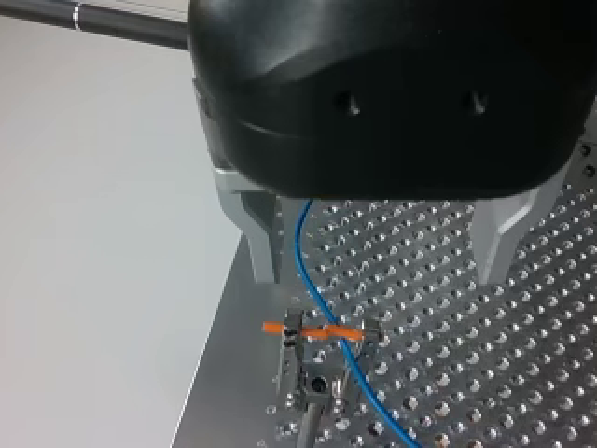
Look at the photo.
How far does the camera sit from point <484, 400>, in centimetres? Round it. 35
Which is farther out, point <437, 316> or point <122, 30>? point <122, 30>
Could you check if point <62, 92> is closer to the camera than 30 centimeters? Write 1 for yes and 0 for no. 0
Depth to point <58, 249>, please. Use centimetres. Round it. 43
Let me check the distance from point <62, 92> to point <437, 316>. Use centimetres. Round it. 41
I'm wondering how far point <122, 30> is from point <491, 383>. Use centimetres. Round it. 54
Determine whether point <202, 286> is positioned at a distance of less than 30 centimeters from the camera. Write 1 for yes and 0 for no. 0
